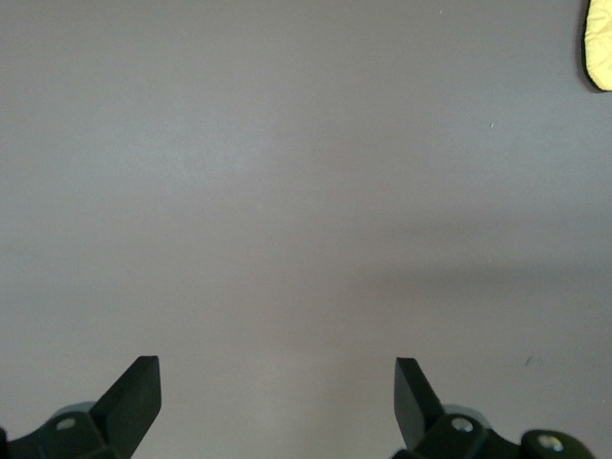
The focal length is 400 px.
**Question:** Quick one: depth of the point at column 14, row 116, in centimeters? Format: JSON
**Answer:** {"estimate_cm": 60.6}

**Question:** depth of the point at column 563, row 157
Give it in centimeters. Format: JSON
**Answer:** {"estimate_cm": 59.2}

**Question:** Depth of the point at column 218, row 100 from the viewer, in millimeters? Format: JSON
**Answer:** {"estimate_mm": 595}

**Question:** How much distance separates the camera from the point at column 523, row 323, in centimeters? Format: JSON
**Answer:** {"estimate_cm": 62.4}

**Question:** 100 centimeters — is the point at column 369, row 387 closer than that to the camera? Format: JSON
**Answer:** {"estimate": true}

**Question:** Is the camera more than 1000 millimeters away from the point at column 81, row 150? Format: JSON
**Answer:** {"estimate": false}

